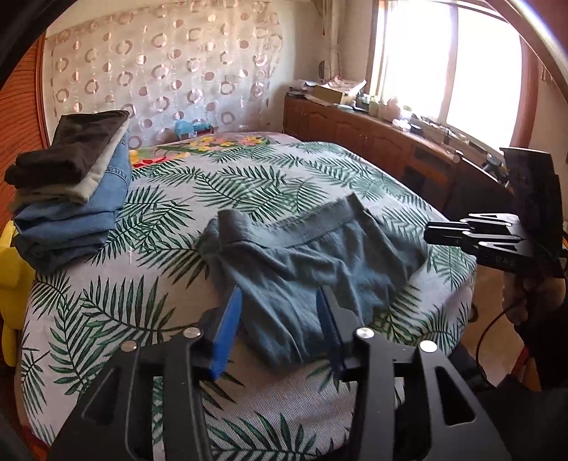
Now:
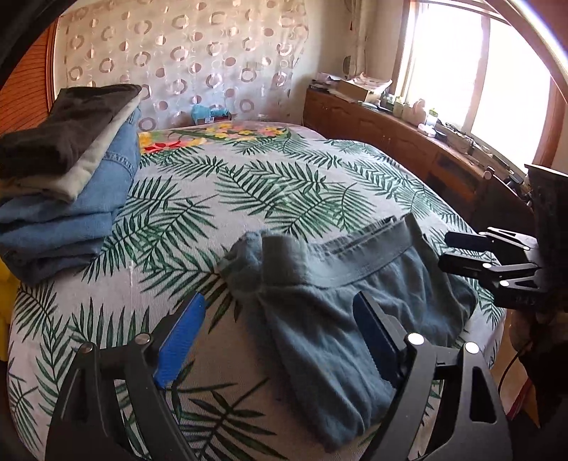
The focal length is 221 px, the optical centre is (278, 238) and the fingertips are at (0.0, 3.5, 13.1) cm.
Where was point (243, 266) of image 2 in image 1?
[208, 238]
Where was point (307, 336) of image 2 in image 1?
[253, 281]
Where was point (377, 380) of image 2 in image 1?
[308, 312]
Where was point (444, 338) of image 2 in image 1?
[384, 289]
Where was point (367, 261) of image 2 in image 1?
[308, 231]
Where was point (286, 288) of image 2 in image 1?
[233, 244]
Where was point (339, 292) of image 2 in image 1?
[278, 250]
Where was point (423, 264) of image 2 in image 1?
[364, 232]
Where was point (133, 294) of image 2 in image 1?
[131, 269]
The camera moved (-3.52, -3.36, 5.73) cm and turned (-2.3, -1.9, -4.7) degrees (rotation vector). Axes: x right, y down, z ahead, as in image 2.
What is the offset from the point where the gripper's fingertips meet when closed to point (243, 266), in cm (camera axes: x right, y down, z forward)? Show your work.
Same point in image 1: (208, 238)
Lens distortion: small
Without the rotation = (208, 238) rotated by (2.3, 1.9, 4.7) degrees = (216, 224)
Disparity in y = 224 − 266 = -42 px
Pixels from centre = 224 − 238 = -14 px
Depth = (focal length × move down − pixels from centre × move ahead) ÷ disparity = (221 × (-3.36) − (-14) × 5.73) ÷ (-42) = (-742.56 − (-80.22)) ÷ (-42) = -662.34 ÷ (-42) = 15.8 cm
Right of the camera = (x − centre x) × depth ÷ focal length = (243 − 278) × 15.8 ÷ 221 = -2.5 cm
Down from the camera = (y − centre y) × depth ÷ focal length = (266 − 238) × 15.8 ÷ 221 = 2.0 cm
From the fingertips = (right, down, depth) − fingertips = (-2.5, 2.0, 15.8) − (0.0, 3.5, 13.1) = (-2.5, -1.5, 2.7) cm
Is that point where the fingertips would close? no
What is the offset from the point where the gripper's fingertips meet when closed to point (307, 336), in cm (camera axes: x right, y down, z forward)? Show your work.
Same point in image 1: (253, 281)
Lens distortion: too large to triangulate
Depth by eye ≈ 12.1 cm
Right of the camera ≈ 1.7 cm
Down from the camera ≈ 5.8 cm
From the fingertips = (right, down, depth) − fingertips = (1.7, 5.8, 12.1) − (0.0, 3.5, 13.1) = (1.7, 2.3, -1.0) cm
Is that point where the fingertips would close? no
